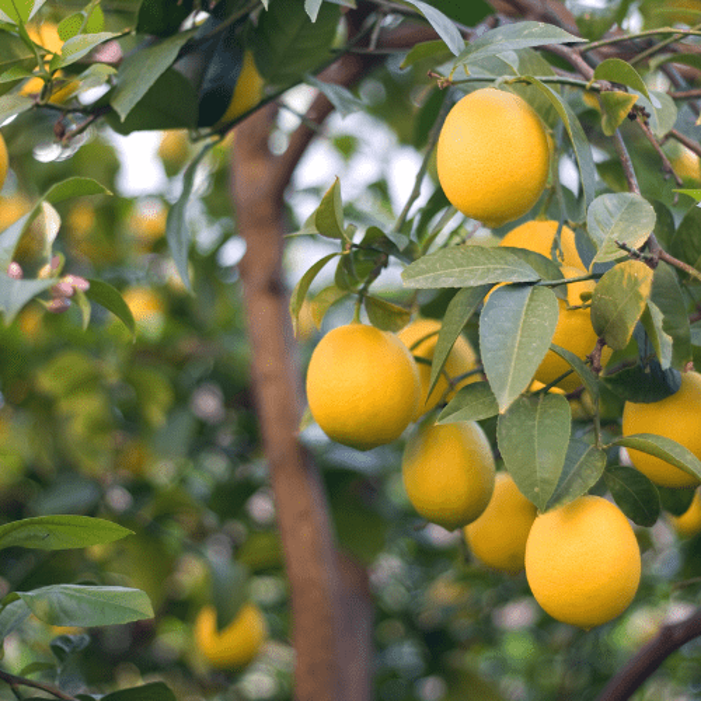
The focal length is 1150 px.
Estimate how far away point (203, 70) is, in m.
0.764
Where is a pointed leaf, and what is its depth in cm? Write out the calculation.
Position in the image: (87, 604)
Edges: (20, 597), (152, 609)
Apparent size = sqrt((152 - 20)**2 + (609 - 597)**2) = 133 px
Actual size ~ 7.3 cm
Depth = focal length * actual size / apparent size = 1150 * 7.3 / 133 = 63.1 cm
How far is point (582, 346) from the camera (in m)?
0.647
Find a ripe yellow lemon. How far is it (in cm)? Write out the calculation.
Position in the image: (492, 156)
Edges: (489, 89), (497, 226)
Apparent size = sqrt((497 - 489)**2 + (226 - 89)**2) = 137 px
Actual size ~ 7.6 cm
Depth = focal length * actual size / apparent size = 1150 * 7.6 / 137 = 63.8 cm
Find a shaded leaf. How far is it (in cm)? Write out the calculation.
Position in the image: (536, 443)
Edges: (534, 504), (537, 394)
Apparent size = sqrt((537 - 534)**2 + (504 - 394)**2) = 110 px
Actual size ~ 5.5 cm
Depth = focal length * actual size / apparent size = 1150 * 5.5 / 110 = 57.5 cm
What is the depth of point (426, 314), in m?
0.831
